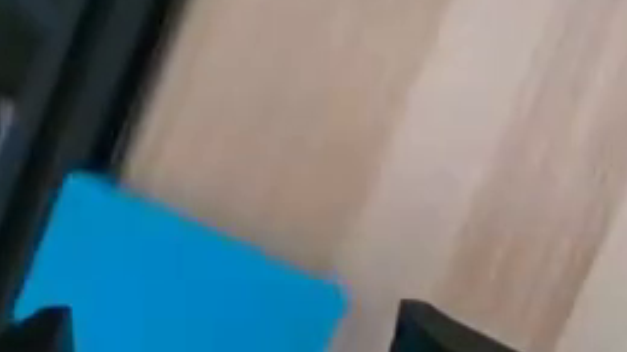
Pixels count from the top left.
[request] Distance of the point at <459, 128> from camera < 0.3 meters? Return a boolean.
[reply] true
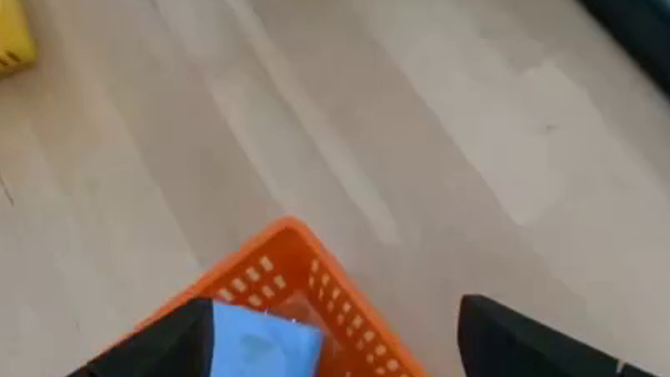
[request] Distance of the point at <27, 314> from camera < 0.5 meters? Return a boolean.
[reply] true
